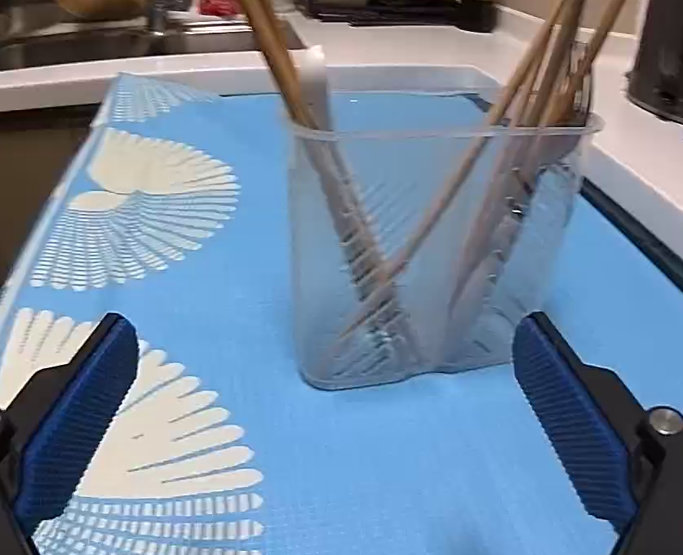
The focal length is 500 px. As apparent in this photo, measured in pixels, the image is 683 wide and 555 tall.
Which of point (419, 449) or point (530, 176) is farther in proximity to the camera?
point (419, 449)

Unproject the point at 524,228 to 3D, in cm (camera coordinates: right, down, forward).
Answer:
(9.3, -2.3, 24.4)

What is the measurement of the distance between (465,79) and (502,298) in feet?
1.69

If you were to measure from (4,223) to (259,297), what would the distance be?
599mm

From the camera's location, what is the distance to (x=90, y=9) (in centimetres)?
91.5

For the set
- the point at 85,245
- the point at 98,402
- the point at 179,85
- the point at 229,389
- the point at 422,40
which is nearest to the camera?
the point at 98,402

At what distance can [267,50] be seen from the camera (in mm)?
195

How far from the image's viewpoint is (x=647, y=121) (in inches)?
21.09

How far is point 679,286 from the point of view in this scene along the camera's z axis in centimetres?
35.2

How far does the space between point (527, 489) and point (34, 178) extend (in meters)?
0.73

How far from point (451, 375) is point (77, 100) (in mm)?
592

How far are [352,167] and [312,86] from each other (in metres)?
0.04

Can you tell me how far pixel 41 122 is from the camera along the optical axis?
0.60m

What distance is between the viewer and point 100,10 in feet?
3.02

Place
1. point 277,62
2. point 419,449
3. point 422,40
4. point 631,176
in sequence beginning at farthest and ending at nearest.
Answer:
point 422,40 → point 631,176 → point 419,449 → point 277,62

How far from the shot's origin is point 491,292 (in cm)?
26.7

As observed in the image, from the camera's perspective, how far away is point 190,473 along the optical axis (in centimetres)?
22.7

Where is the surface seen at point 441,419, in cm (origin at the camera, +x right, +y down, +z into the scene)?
(5.4, 7.9, 26.5)

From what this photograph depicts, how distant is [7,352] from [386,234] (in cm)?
23.2

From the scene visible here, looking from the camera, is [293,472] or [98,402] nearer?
[98,402]

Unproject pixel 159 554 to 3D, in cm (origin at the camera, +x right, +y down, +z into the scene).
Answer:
(-7.8, 12.8, 19.1)

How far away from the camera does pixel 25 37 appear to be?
0.90 meters

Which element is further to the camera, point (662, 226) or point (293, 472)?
point (662, 226)
